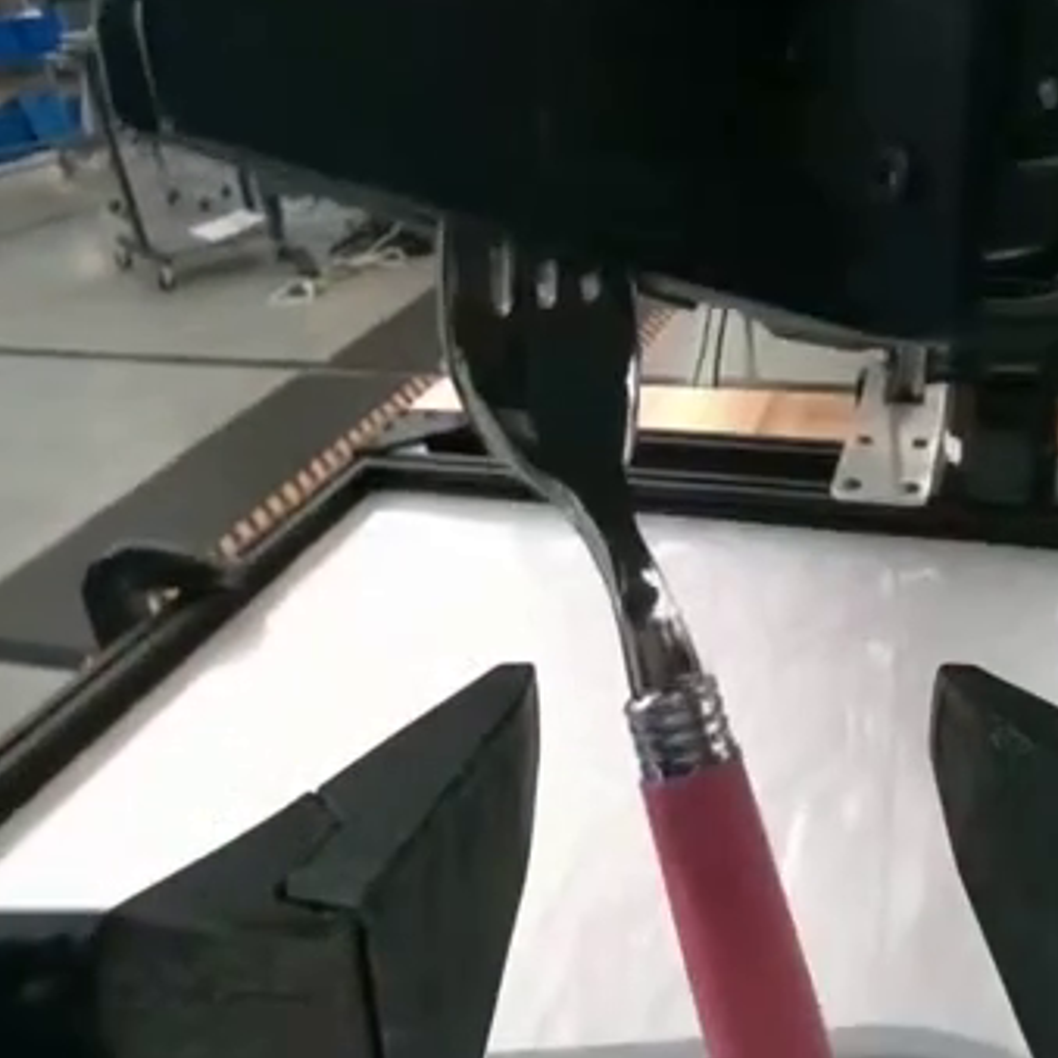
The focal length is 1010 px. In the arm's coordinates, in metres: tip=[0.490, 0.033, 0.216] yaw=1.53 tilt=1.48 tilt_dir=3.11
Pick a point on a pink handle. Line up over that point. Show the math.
Pink handle: at (722, 884)
Where the gripper would land: (741, 918)
Offset right in the picture ≈ -0.002 m
Offset up in the picture ≈ 0.003 m
Picture right, in the arm's axes = (cos(yaw), sin(yaw)) = (cos(1.53), sin(1.53)) = (0.041, 0.999)
Picture up, in the arm's axes = (-sin(yaw), cos(yaw)) = (-0.999, 0.041)
Move = offset right · picture right + offset up · picture up = -0.002 · (0.041, 0.999) + 0.003 · (-0.999, 0.041) = (-0.003, -0.002) m
Target = tip + move = (0.490, 0.033) + (-0.003, -0.002) = (0.487, 0.031) m
Distance to move = √((-0.003)² + (-0.002)²) = 0.004 m
Lined up before moving (within 0.02 m)? 0.004 < 0.02, so yes
